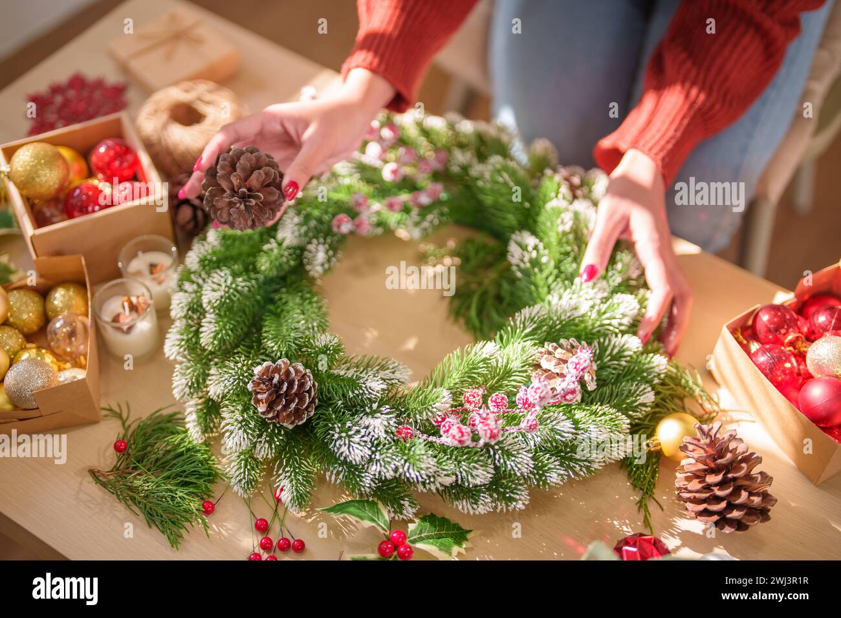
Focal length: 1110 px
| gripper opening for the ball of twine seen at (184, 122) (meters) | 0.092 |
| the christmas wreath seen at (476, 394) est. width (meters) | 0.434 |
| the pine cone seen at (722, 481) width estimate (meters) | 0.069 |
